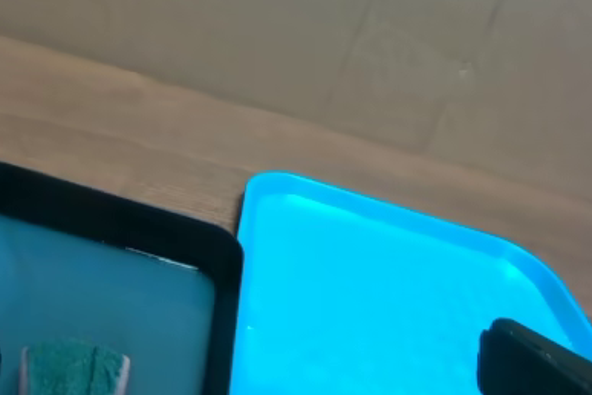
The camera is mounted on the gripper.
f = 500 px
> Does the sponge appear on the left or right relative to the tool tip?
left
> With respect to the gripper, is the tray at pixel (19, 247) located on the left or on the right?
left
> What depth would a depth sensor at the camera report for the tray at pixel (19, 247)?
30.8 cm
> Report the distance the sponge lies ahead of the fingertips along the gripper's heading.
9.3 cm
> Relative to the claw's center line in the wrist camera, how far up or down is the sponge?
down: 11.4 cm
